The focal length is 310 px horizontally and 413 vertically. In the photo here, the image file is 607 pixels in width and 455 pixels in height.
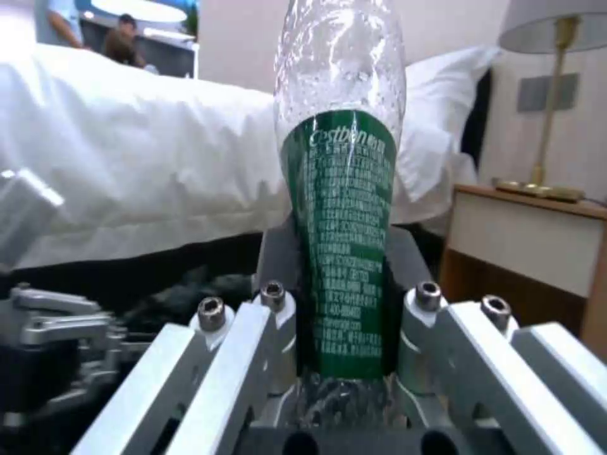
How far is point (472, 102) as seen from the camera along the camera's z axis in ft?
4.057

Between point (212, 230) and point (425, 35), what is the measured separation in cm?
139.0

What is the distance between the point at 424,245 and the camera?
1085mm

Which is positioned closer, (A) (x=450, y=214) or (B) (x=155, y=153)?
(B) (x=155, y=153)

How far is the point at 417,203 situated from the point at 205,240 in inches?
24.10

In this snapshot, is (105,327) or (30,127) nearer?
(105,327)

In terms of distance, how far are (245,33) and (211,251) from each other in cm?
229.2

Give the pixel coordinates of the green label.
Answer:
(342,240)

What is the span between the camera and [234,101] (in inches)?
23.72

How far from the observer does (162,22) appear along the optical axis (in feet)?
12.063

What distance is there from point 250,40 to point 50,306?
2.666 metres

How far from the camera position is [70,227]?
45.8 centimetres

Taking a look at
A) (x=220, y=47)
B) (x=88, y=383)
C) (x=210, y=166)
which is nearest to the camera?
(x=88, y=383)

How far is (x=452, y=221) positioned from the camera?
101.3 cm

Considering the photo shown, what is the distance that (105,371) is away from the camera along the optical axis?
0.193 meters

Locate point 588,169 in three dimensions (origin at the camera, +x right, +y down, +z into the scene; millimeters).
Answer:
(970, -154, 1041)

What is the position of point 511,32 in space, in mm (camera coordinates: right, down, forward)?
(622, -444, 916)

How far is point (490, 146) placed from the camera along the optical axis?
4.209ft
